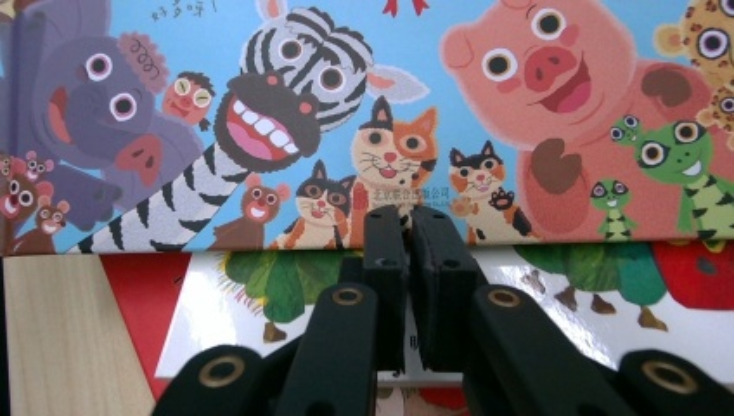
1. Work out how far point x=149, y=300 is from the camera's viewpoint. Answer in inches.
It's roughly 5.1 inches from the lens.
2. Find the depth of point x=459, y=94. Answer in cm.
It's 9.7 centimetres away.
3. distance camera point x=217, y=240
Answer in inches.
4.0 inches.
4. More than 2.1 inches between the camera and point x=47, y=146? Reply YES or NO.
YES
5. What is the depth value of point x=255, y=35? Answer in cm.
Its depth is about 10.1 centimetres.
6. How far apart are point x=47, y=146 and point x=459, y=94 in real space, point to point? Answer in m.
Close to 0.117 metres.
